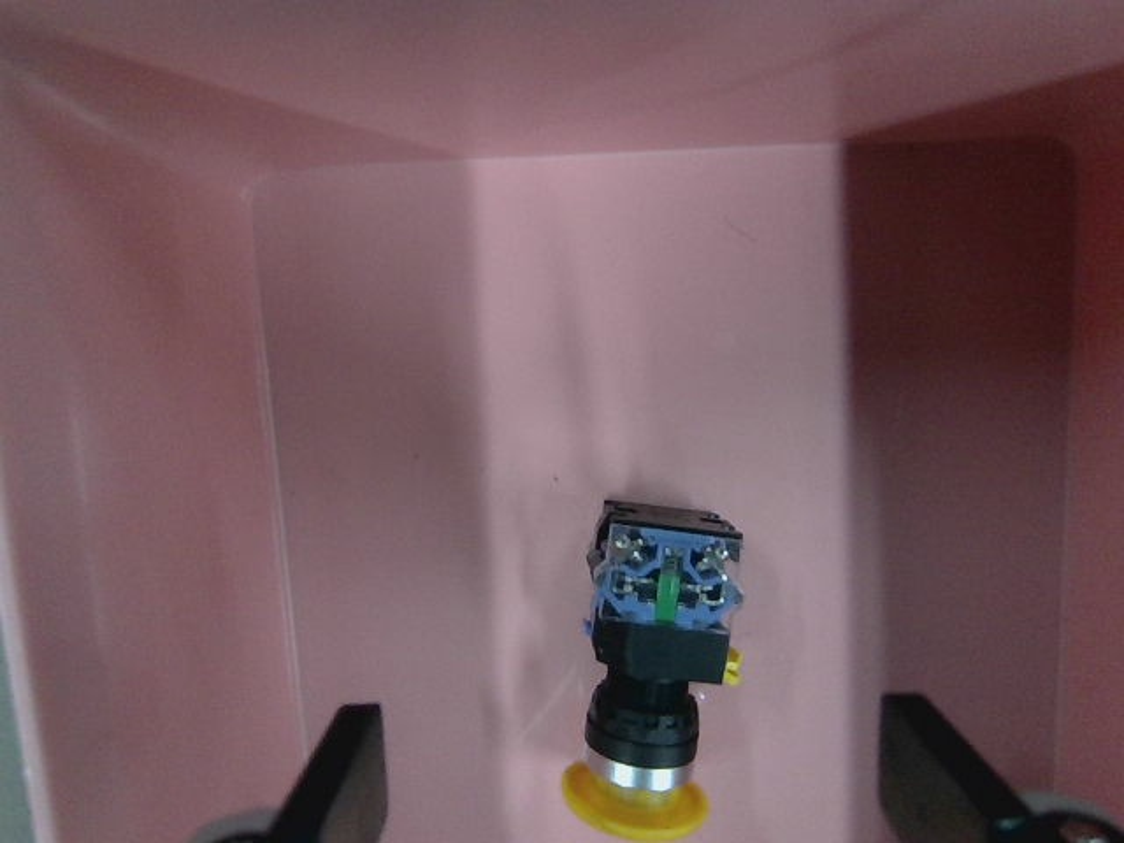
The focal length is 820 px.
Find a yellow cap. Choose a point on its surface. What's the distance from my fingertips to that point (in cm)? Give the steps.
Where the fingertips would meet: at (625, 715), depth ≈ 16.0 cm
Yellow cap: at (638, 815), depth ≈ 20.1 cm
Forward = object depth − fingertip depth = 20.1 − 16.0 = 4.1 cm
Right of the fingertips ≈ 0.6 cm
Down from the fingertips ≈ 3.9 cm
Distance = √(forward² + right² + down²) = √(4.1² + 0.6² + 3.9²) = 5.7 cm
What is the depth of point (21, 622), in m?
0.124
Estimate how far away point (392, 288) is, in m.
0.216
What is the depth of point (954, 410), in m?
0.222
